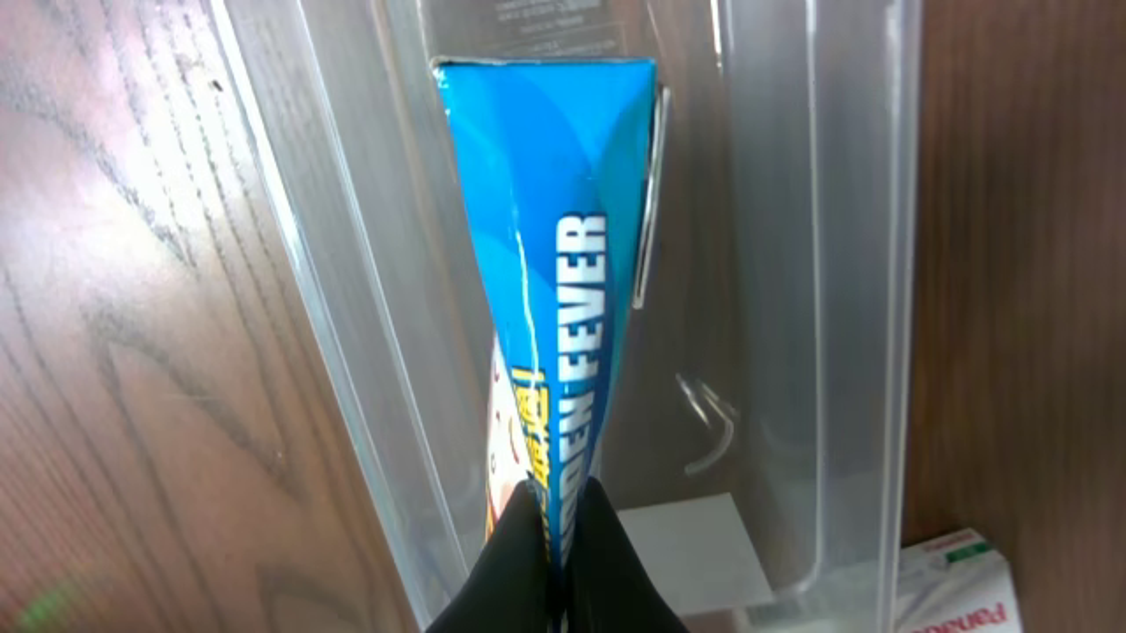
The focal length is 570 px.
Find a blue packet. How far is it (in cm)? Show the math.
Position in the image: (549, 116)
Edges: (545, 62), (545, 542)
Size in the image = 542 - 62 = 480 px
True size: about 5.7 cm
Depth = focal length * true size / size in the image = 570 * 5.7 / 480 = 6.8 cm
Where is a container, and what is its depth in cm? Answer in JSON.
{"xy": [752, 447], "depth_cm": 25.4}
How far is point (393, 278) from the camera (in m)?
0.227
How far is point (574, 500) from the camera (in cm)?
7.2
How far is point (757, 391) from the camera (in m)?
0.245
